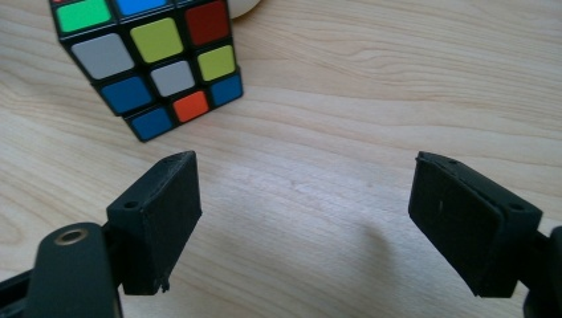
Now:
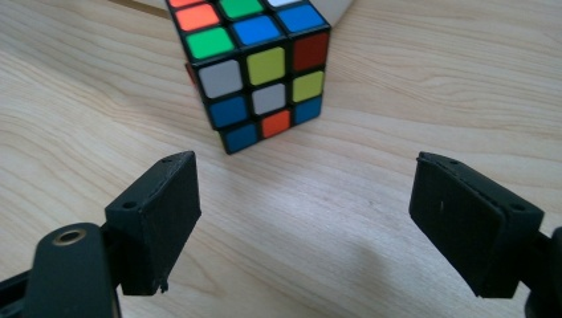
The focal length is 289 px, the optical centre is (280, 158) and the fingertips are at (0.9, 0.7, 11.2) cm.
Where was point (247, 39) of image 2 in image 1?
[128, 9]
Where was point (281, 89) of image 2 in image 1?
[185, 67]
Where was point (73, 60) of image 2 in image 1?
out of view
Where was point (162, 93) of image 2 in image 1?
[71, 80]
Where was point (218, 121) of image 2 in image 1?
[117, 105]
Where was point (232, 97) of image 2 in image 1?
[126, 77]
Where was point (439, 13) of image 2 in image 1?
out of view
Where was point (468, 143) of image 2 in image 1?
[395, 116]
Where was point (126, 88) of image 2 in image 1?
[29, 75]
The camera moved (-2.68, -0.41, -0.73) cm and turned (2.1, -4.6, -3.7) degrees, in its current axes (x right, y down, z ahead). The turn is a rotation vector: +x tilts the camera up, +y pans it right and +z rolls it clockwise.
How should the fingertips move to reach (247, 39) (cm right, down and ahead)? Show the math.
In image 1: (128, 9)
Lens distortion: small
Without the rotation = (128, 9) rotated by (-2.1, 4.6, 3.7) degrees = (168, 19)
Parallax in x = 168 - 247 = -79 px
Pixels from centre = 168 - 280 = -112 px
Depth = (focal length * move right - pixels from centre * move ahead) / parallax = (289 * (-2.68) - (-112) * (-0.73)) / (-79) = (-774.52 - 81.76) / (-79) = -856.28 / (-79) = 10.8 cm
Right of the camera = (x - centre x) * depth / focal length = (247 - 280) * 10.8 / 289 = -1.2 cm
Down from the camera = (y - centre y) * depth / focal length = (39 - 158) * 10.8 / 289 = -4.4 cm
From the fingertips = (right, down, depth) - fingertips = (-1.2, -4.4, 10.8) - (0.9, 0.7, 11.2) = (-2.1, -5.1, -0.4) cm
Would closing now pinch that exact spot? no
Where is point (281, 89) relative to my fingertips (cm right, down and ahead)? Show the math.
In image 1: (185, 67)
Lens distortion: small
Without the rotation = (185, 67) rotated by (-2.1, 4.6, 3.7) degrees = (216, 75)
Parallax in x = 216 - 281 = -65 px
Pixels from centre = 216 - 280 = -64 px
Depth = (focal length * move right - pixels from centre * move ahead) / parallax = (289 * (-2.68) - (-64) * (-0.73)) / (-65) = (-774.52 - 46.72) / (-65) = -821.24 / (-65) = 12.6 cm
Right of the camera = (x - centre x) * depth / focal length = (281 - 280) * 12.6 / 289 = 0.0 cm
Down from the camera = (y - centre y) * depth / focal length = (89 - 158) * 12.6 / 289 = -3.0 cm
From the fingertips = (right, down, depth) - fingertips = (0.0, -3.0, 12.6) - (0.9, 0.7, 11.2) = (-0.9, -3.7, 1.4) cm
Would closing now pinch that exact spot? no
